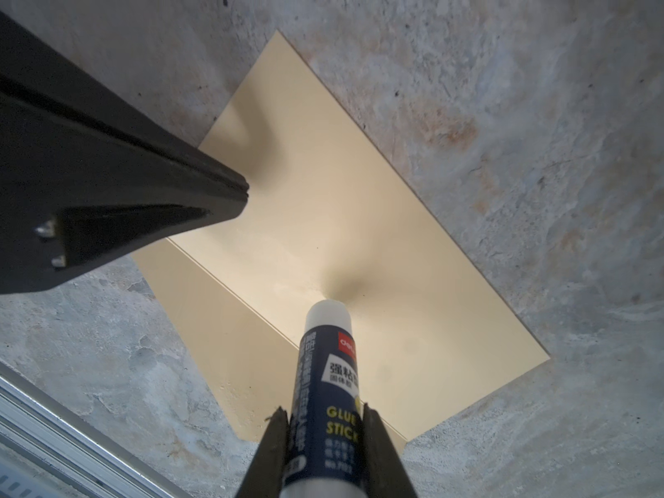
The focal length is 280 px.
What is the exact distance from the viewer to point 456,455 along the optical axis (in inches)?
8.04

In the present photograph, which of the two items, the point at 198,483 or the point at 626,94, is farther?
the point at 198,483

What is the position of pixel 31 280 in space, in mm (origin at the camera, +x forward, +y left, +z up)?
(87, 96, -9)

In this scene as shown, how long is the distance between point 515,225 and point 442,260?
3.9cm

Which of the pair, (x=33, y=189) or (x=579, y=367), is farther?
(x=579, y=367)

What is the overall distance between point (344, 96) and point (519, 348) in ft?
0.55

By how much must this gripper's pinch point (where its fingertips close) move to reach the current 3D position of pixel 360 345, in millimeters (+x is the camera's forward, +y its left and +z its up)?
(84, -20, -1)

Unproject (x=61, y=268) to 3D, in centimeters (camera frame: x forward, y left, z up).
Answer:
(9.1, 9.0, -0.6)

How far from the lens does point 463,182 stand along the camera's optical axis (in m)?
0.14

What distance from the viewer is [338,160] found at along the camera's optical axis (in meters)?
0.14

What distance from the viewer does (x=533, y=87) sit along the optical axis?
126 mm

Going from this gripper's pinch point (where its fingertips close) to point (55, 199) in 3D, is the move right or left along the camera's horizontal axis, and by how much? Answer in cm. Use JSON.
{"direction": "left", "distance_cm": 6.4}

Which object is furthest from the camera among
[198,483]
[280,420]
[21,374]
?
[198,483]

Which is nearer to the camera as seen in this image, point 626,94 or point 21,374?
point 626,94

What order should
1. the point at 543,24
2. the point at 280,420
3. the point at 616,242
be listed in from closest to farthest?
1. the point at 280,420
2. the point at 543,24
3. the point at 616,242

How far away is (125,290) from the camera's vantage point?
16.8 centimetres

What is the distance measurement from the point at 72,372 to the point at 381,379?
0.726ft

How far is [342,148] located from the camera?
137 millimetres

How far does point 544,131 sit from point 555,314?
0.316 ft

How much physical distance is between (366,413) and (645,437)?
0.794 ft

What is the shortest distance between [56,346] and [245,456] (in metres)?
0.16

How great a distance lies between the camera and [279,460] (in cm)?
6.9

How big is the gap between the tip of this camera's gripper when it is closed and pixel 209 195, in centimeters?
8.7

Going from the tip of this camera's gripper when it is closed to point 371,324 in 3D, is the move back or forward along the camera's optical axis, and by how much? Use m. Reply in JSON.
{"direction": "forward", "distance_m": 0.078}

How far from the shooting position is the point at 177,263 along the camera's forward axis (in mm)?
161

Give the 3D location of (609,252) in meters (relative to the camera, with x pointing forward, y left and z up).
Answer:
(0.148, -0.144, -0.002)

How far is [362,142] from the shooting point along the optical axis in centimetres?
13.6
